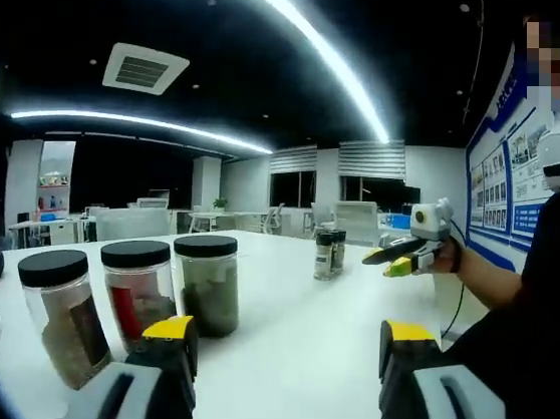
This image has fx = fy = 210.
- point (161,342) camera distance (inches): 2.8
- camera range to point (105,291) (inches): 11.4
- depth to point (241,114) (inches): 134.6
